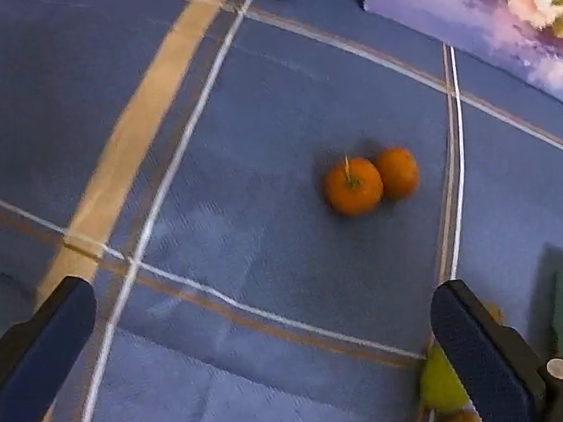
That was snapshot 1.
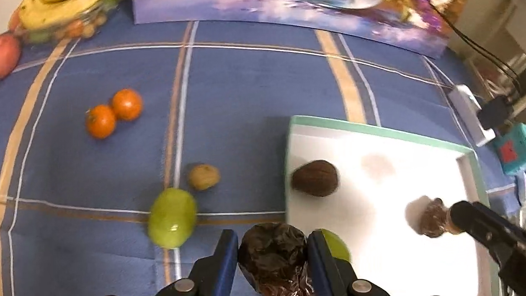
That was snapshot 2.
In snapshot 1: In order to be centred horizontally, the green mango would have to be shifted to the left.
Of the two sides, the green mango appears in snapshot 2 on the left.
